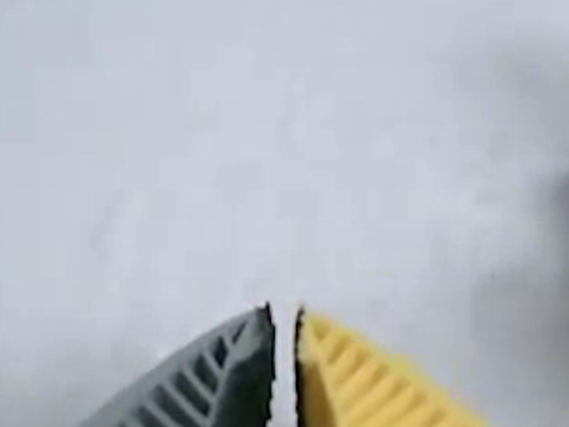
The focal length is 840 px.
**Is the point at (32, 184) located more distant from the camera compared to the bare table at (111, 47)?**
no

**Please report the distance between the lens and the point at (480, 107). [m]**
0.304 meters

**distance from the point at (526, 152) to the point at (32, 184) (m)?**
0.171 meters

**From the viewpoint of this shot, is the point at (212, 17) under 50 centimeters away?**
yes

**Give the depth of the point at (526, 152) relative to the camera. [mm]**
289 millimeters

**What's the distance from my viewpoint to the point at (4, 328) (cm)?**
25.8 centimeters

